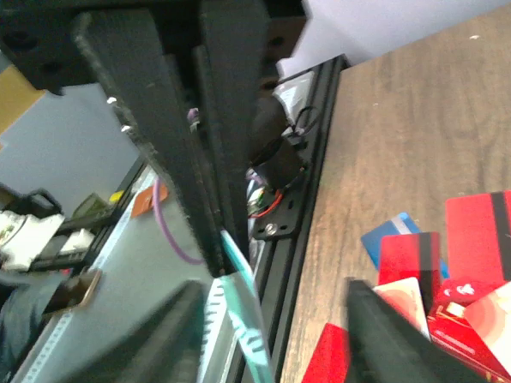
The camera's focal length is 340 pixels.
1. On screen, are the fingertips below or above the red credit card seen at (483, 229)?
below
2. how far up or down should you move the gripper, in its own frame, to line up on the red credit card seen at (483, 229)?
3.4 in down
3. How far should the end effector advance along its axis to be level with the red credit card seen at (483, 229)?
6.7 in
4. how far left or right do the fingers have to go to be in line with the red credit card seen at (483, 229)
7.0 in right
